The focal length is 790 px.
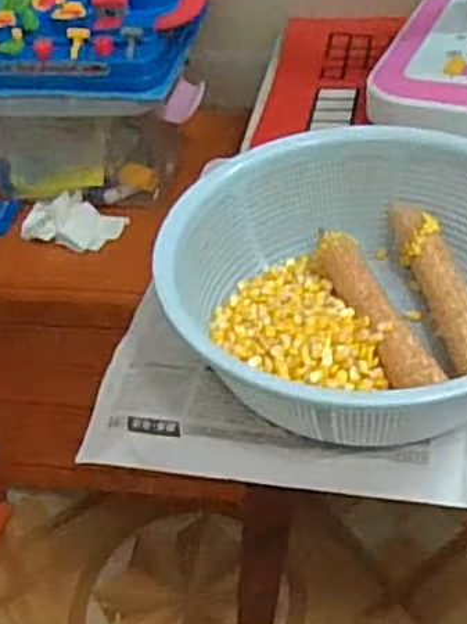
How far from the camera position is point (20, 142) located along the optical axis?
97.0 cm

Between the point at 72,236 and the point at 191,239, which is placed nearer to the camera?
the point at 191,239

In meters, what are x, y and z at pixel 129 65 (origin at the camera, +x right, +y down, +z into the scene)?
(-0.112, -0.266, 0.861)

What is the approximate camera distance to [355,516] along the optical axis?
1.212 meters

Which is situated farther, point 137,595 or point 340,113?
point 137,595

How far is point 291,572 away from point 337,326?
675 millimetres

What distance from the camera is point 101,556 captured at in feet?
3.951

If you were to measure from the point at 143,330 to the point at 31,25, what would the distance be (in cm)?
45.0

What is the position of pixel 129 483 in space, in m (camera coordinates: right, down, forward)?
(-0.163, 0.270, 1.237)

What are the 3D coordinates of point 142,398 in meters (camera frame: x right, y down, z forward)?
(-0.068, 0.065, 0.585)

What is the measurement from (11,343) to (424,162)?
0.597 m

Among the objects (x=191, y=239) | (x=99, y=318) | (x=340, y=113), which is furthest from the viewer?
(x=99, y=318)

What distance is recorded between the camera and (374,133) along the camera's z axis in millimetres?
619

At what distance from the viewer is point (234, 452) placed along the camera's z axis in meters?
0.560

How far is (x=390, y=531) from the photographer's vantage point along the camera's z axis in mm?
1190

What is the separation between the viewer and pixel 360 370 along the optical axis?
54.9 cm

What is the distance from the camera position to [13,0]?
37.42 inches

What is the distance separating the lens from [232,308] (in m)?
0.618

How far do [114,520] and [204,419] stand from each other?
0.726 meters

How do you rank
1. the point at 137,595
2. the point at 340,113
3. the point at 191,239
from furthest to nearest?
the point at 137,595 → the point at 340,113 → the point at 191,239

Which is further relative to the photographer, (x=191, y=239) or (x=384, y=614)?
(x=384, y=614)

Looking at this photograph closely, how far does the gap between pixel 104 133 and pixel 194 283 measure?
1.331 ft

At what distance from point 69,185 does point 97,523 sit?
54.1cm
